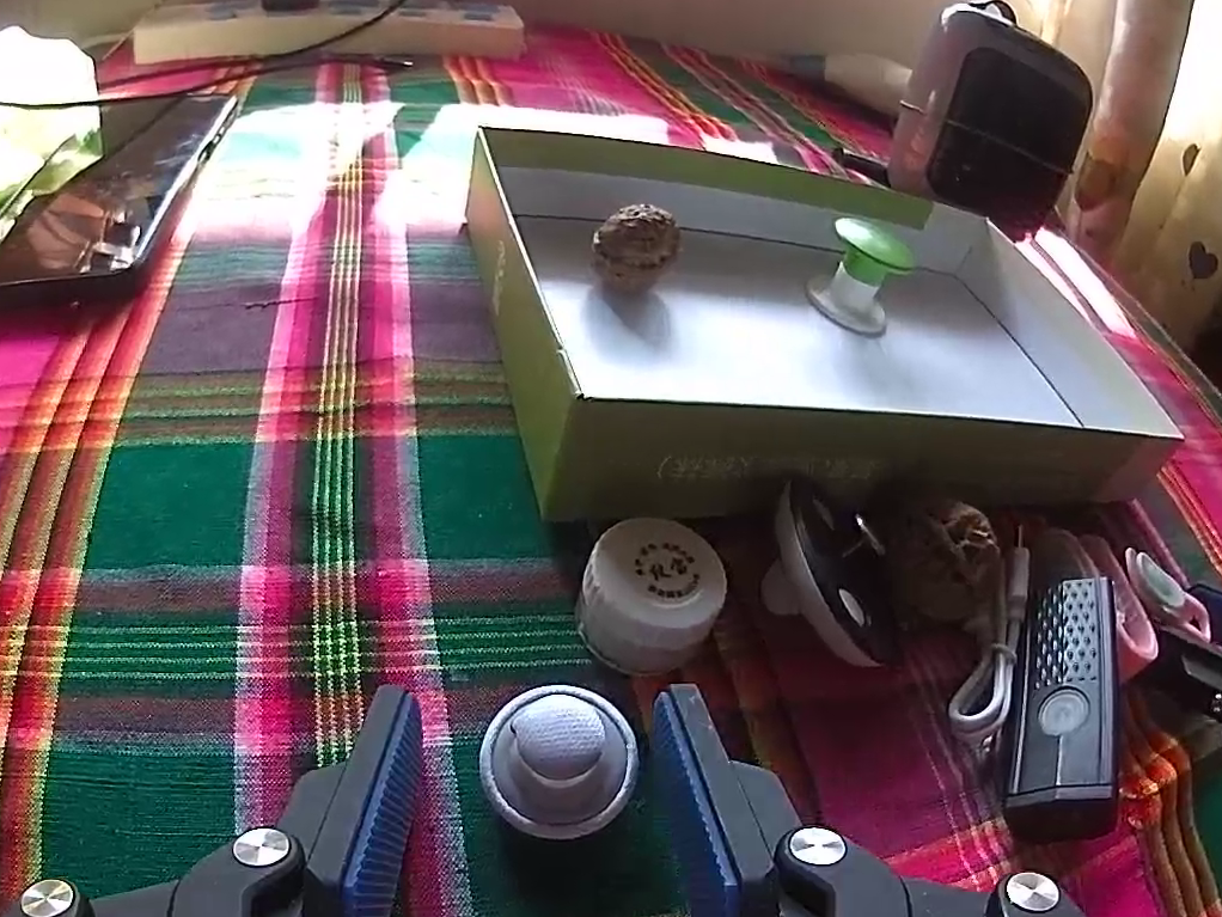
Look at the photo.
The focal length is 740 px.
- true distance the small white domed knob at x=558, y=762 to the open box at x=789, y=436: 8.8 centimeters
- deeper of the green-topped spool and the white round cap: the green-topped spool
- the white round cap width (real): 2.6 centimeters
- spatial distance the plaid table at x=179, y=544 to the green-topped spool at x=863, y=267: 23.1 centimeters
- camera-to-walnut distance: 20.9 centimeters
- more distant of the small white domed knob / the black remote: the black remote
